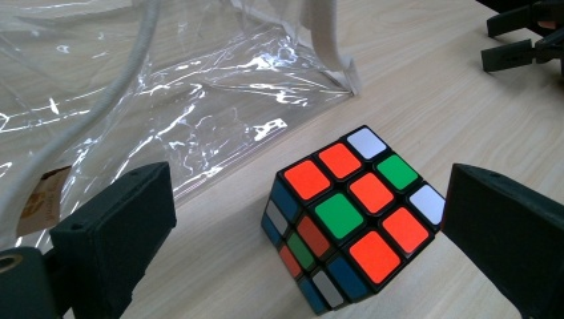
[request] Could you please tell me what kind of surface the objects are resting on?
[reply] They are resting on a light surface with a wood-grain look.
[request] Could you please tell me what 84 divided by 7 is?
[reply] 84 divided by 7 is 12.
[request] Which one is more distant from the lens: the surface at (256,241) or the surface at (194,129)?
[reply] The surface at (194,129)
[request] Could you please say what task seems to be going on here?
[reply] The gripper seems to be getting ready to pick up the puzzle cube, perhaps to put it in the clear bag.
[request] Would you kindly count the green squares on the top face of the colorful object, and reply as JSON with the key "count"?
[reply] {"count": 2}
[request] How far is the cube at (353,215) from me, looking through this camera?
[reply] 11.3 cm
[request] Does the camera see the surface at (519,174) at a greater distance than the surface at (253,293)? Reply YES or NO.
[reply] YES
[request] 30 cm — is the surface at (237,113) closer than that to the camera? Reply YES or NO.
[reply] YES
